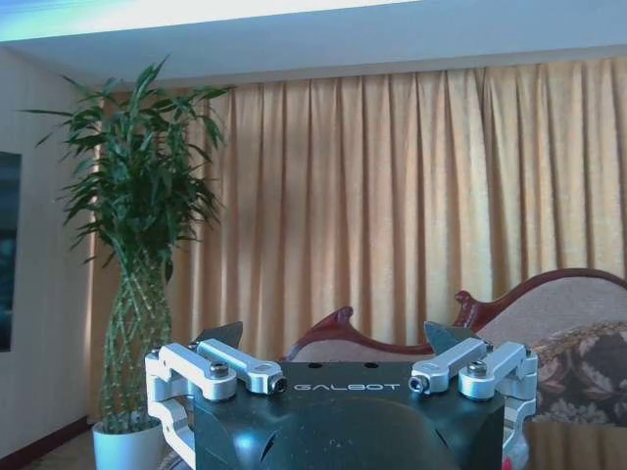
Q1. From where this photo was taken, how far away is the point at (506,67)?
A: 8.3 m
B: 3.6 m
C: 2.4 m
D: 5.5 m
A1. C

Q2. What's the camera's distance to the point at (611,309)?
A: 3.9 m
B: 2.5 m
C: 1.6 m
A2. C

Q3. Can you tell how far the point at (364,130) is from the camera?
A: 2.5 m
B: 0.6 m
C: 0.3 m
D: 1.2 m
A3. A

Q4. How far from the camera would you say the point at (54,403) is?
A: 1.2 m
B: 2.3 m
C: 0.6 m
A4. B

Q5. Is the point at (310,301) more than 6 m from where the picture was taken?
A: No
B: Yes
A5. A

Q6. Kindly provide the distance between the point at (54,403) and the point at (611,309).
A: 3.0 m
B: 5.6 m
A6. A

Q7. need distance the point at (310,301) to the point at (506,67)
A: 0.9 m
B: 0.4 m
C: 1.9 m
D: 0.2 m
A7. C

